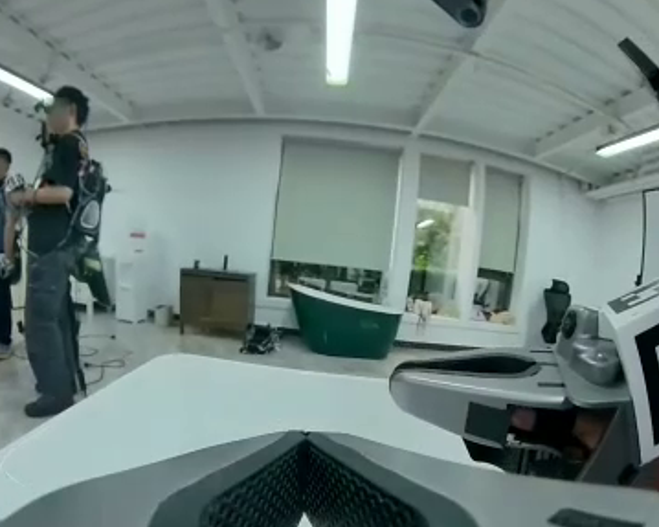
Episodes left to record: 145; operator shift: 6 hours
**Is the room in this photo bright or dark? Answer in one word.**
Bright

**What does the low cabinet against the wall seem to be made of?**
Brown wood

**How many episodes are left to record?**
There are 145 episodes left to record.

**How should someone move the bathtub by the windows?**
Lift it with two people

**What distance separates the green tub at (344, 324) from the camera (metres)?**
2.71 m

